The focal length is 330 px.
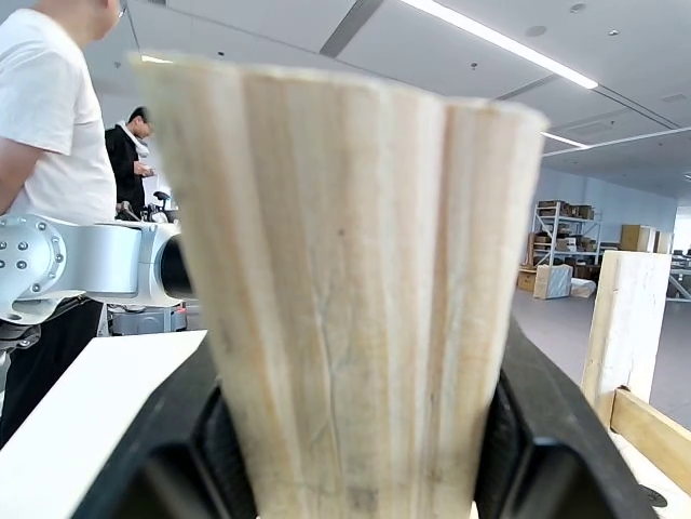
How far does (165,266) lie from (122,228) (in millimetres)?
43

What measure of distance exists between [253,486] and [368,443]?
0.02m

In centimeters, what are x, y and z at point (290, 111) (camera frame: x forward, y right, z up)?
(4.2, -0.9, 2.1)

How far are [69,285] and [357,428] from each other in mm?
280

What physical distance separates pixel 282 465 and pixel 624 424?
21.05 inches

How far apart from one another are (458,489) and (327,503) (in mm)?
25

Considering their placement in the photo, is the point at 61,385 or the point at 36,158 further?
the point at 36,158

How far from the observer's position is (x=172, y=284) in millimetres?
250

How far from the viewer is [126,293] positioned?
250 millimetres

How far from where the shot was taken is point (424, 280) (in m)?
0.05

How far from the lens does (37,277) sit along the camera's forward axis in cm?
22.5

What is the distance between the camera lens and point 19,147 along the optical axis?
0.70m

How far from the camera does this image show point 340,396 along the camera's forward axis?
56 mm

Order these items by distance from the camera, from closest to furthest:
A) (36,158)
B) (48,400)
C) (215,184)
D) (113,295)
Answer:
1. (215,184)
2. (113,295)
3. (48,400)
4. (36,158)

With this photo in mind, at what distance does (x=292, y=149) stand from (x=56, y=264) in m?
0.28

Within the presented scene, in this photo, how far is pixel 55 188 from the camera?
0.78m

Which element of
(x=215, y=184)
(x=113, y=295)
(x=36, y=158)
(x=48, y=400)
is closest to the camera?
(x=215, y=184)

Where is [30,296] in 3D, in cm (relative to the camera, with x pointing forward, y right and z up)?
(23.3, -23.6, -1.6)

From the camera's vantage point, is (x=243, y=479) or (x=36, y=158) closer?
(x=243, y=479)

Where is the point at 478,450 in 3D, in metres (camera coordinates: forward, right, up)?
(0.060, 0.022, -0.032)

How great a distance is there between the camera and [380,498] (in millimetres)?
62

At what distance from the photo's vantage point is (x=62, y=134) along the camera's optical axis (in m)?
0.75

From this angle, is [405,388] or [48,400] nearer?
[405,388]
